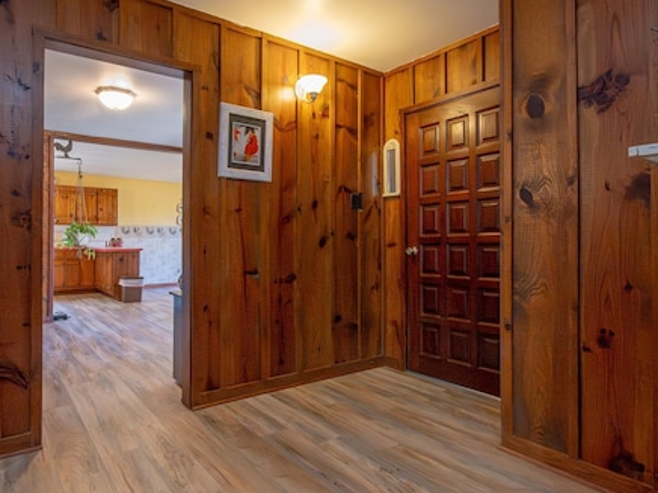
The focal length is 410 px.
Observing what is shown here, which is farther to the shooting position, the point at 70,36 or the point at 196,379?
the point at 196,379

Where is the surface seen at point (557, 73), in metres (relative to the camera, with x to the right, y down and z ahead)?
(1.11, -0.85, 2.05)

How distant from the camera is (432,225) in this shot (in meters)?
3.34

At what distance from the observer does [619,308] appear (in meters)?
1.91

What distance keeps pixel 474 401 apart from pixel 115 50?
10.4ft

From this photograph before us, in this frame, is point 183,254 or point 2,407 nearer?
point 2,407

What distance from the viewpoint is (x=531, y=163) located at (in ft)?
7.07

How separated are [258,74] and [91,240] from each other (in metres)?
7.44

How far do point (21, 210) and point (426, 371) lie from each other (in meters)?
2.98

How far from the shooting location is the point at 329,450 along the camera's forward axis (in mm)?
2196

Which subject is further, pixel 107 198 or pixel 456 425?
pixel 107 198

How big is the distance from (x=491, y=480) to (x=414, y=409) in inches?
31.3

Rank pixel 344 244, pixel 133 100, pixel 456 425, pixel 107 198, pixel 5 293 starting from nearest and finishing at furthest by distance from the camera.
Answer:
pixel 5 293 < pixel 456 425 < pixel 344 244 < pixel 133 100 < pixel 107 198

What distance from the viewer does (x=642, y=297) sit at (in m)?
1.85

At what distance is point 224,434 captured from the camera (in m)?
2.31

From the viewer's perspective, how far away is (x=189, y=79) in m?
2.56

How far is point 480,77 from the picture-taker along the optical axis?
117 inches

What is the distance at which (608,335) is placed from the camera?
6.37 feet

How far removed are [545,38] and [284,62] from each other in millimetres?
1701

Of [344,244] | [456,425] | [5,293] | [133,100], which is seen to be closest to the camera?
[5,293]

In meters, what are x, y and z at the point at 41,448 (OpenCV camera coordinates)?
(-1.49, 1.04, 2.08)

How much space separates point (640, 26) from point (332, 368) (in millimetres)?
2755

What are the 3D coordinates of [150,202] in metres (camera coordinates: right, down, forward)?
(-4.31, -1.06, 9.52)
